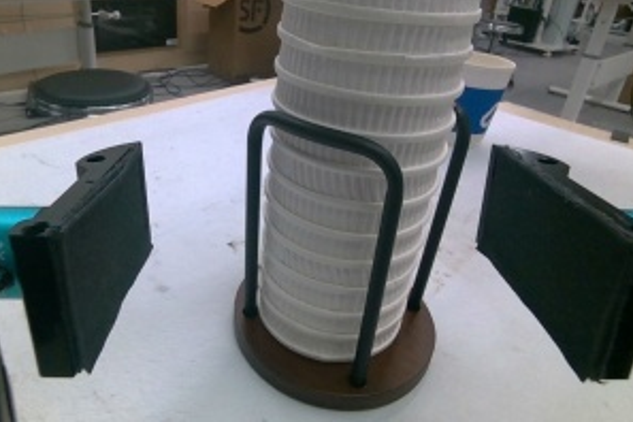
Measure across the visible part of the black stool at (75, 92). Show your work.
Actual size: about 31.3 cm
Edges: (28, 92), (152, 92)
Apparent size = 152 - 28 = 124 px
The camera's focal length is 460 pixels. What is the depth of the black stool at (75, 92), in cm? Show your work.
Distance from the camera = focal length * actual size / apparent size = 460 * 31.3 / 124 = 116.1 cm
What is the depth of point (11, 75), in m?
2.09
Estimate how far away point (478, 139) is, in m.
0.50
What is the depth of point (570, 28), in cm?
444.0
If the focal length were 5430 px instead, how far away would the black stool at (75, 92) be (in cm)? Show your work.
Distance from the camera = focal length * actual size / apparent size = 5430 * 31.3 / 124 = 1370.6 cm
